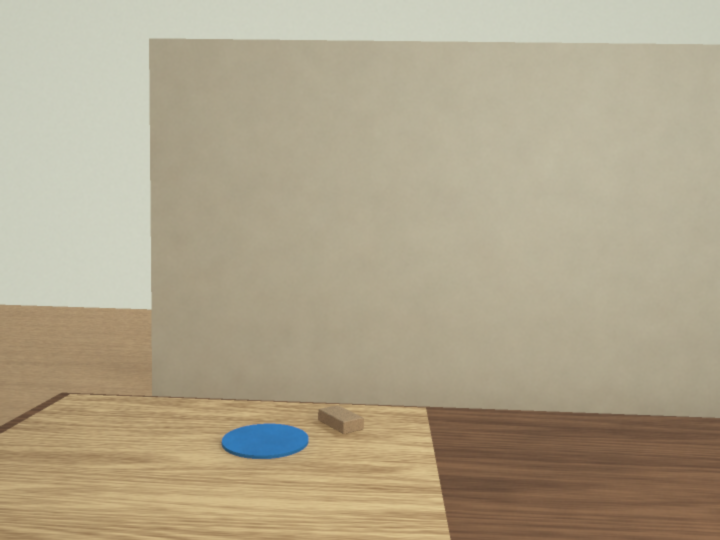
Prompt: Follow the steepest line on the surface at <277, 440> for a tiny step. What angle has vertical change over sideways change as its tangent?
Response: about 0 deg

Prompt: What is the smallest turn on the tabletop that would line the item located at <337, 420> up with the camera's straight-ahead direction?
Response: about 35 deg

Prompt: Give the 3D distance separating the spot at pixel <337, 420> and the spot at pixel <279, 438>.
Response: about 7.5 centimetres

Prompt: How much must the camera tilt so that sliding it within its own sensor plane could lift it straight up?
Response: about 5 deg

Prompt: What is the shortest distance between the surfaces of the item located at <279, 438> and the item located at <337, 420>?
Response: about 3.9 centimetres

